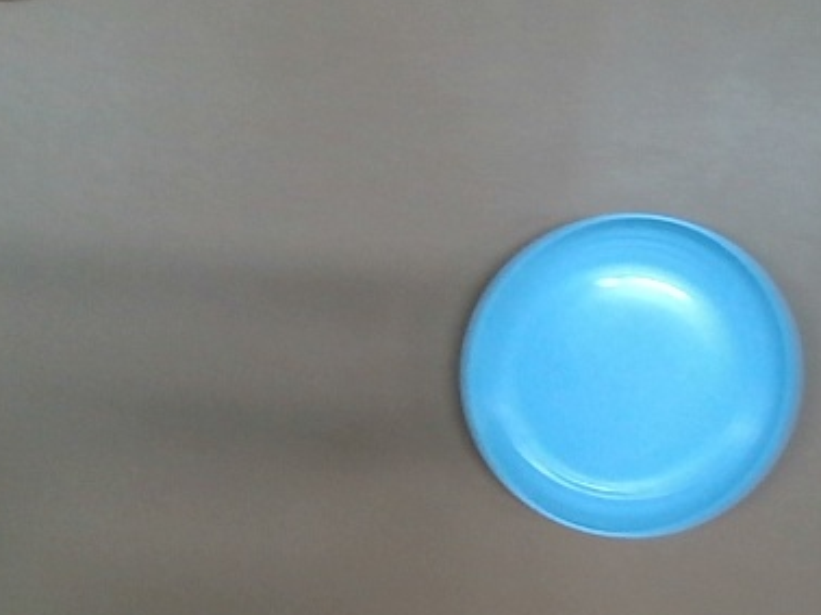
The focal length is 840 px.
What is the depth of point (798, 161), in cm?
49.4
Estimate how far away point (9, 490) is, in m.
0.56
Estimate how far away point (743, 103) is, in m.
0.49
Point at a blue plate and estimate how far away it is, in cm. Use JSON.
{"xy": [633, 368], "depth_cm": 51.7}
